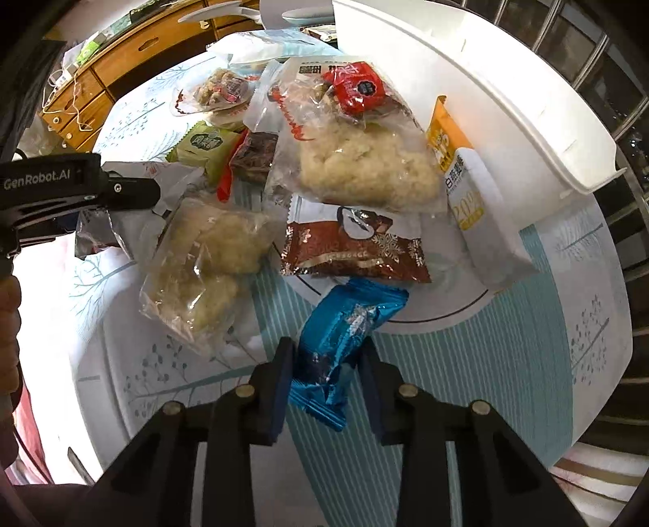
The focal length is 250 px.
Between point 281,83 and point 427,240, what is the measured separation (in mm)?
155

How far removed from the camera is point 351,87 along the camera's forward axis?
0.349 feet

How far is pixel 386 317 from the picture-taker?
0.116 m

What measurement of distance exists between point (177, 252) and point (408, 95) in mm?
217

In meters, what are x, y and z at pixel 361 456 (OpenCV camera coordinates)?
(0.022, 0.110, 0.124)

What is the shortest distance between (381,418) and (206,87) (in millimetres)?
251

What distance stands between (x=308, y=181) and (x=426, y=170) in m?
0.073

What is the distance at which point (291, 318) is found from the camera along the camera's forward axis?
0.145 m

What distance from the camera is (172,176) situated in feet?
0.433

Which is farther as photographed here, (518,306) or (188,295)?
(518,306)

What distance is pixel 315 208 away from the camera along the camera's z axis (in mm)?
136

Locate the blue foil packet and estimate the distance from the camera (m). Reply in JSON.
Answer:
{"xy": [344, 336], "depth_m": 0.109}

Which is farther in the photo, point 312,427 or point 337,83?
point 312,427

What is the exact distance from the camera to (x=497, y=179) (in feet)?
0.404

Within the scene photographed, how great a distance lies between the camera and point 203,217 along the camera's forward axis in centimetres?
12.8

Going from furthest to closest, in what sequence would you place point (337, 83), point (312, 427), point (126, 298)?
point (126, 298) > point (312, 427) > point (337, 83)

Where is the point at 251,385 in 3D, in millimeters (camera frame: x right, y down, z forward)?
(-27, 38, 81)

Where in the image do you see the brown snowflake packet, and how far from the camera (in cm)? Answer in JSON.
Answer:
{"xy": [353, 251], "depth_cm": 13.0}

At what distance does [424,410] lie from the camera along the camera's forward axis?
0.220 ft
